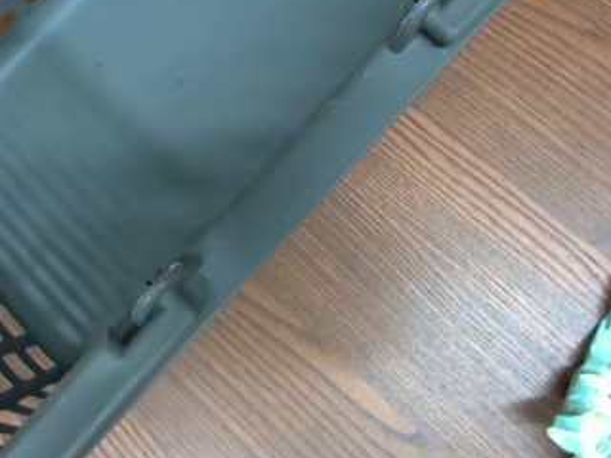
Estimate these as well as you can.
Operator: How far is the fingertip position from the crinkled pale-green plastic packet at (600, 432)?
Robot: 33.6 centimetres
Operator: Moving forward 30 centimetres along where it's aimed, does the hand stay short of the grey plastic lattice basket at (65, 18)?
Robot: yes
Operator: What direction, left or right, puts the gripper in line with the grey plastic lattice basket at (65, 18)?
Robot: left
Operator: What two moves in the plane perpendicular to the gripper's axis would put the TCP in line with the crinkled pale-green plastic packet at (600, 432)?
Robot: 18.1 centimetres to the right, then 22.8 centimetres down
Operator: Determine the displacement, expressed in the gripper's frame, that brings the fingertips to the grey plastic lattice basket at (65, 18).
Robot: 15.5 centimetres to the left, then 4.8 centimetres down, then 37.1 centimetres forward
